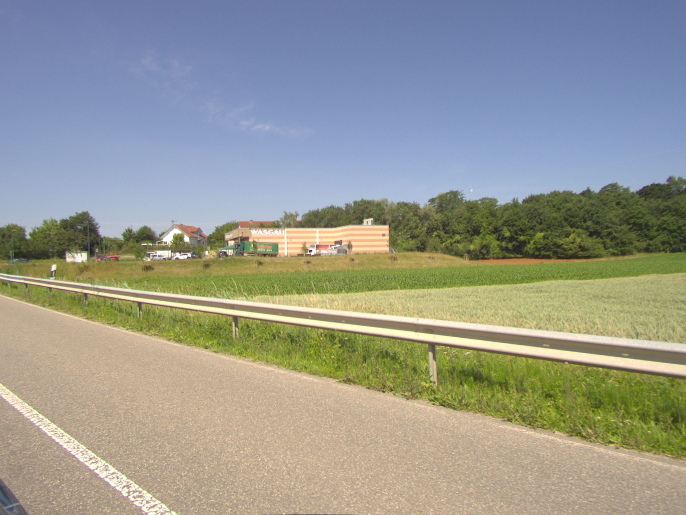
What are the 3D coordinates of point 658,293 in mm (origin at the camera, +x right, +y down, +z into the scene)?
(15382, 1728, 21986)

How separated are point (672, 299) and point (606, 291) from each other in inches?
151

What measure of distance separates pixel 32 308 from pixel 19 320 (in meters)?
3.40

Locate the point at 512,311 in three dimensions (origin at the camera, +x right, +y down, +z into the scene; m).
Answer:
(6.34, 1.98, 16.49)

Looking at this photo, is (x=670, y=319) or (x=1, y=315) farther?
(x=670, y=319)

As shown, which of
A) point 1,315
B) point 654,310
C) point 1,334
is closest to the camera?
point 1,334

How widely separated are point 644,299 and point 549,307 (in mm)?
5706

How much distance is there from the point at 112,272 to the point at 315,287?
159 ft

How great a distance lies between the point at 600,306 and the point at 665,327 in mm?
6520

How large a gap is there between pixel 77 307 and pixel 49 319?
7.66 feet

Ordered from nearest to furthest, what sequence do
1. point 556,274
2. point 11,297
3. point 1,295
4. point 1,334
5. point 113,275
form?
point 1,334 < point 11,297 < point 1,295 < point 556,274 < point 113,275

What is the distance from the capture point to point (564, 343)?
11.5m

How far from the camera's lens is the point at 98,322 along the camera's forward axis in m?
10.8

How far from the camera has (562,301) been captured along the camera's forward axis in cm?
2011

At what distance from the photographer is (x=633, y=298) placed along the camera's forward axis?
20.9 meters

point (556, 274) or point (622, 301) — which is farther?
point (556, 274)

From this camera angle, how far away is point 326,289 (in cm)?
3713

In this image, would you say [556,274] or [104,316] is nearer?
[104,316]

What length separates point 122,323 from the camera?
32.5ft

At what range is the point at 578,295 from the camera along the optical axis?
23.1 metres

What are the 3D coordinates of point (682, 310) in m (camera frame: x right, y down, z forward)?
(13.09, 1.97, 17.43)

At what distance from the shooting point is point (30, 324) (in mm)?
10053

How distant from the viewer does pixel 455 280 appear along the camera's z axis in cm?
4678
